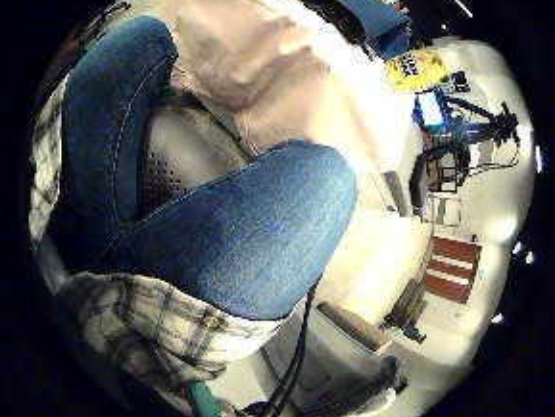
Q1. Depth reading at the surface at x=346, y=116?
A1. Around 18.0 centimeters

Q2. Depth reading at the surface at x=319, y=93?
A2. Around 17.5 centimeters

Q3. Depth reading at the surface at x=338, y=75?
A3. Around 13.4 centimeters

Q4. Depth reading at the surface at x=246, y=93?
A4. Around 26.7 centimeters

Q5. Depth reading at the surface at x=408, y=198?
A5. Around 24.4 centimeters

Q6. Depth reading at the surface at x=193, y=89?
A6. Around 32.7 centimeters

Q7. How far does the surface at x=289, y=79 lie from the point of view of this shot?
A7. Around 18.8 centimeters

